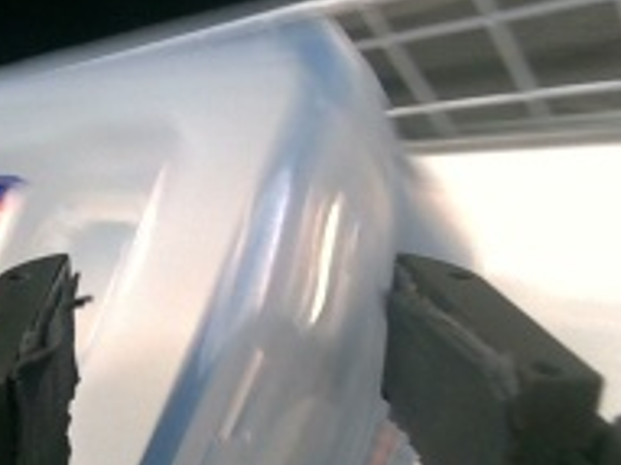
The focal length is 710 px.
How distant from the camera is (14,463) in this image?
0.07 meters

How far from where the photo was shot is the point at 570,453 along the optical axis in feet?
0.24

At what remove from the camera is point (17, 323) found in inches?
3.03

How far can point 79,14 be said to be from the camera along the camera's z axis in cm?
143.6

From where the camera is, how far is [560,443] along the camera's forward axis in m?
0.07

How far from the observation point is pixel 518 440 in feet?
0.24
